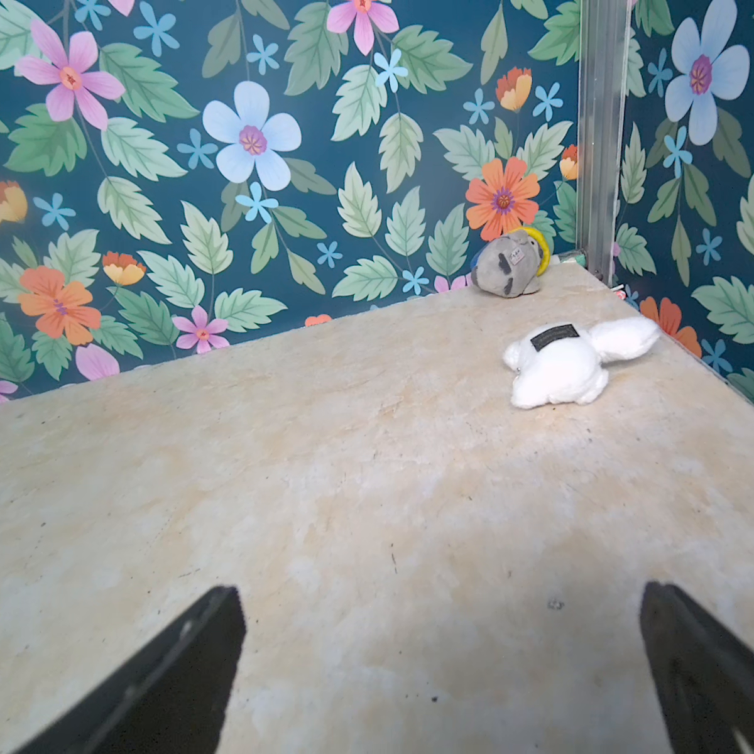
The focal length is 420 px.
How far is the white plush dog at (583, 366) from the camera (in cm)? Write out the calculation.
True size ≈ 5.2 cm
Endpoints: (580, 328), (587, 403)
Size in the image = √((587 − 580)² + (403 − 328)²) = 75 px
Depth = focal length × true size / size in the image = 420 × 5.2 / 75 = 29.1 cm
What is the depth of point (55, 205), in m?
0.406
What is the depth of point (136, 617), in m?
0.235
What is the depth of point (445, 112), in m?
0.424
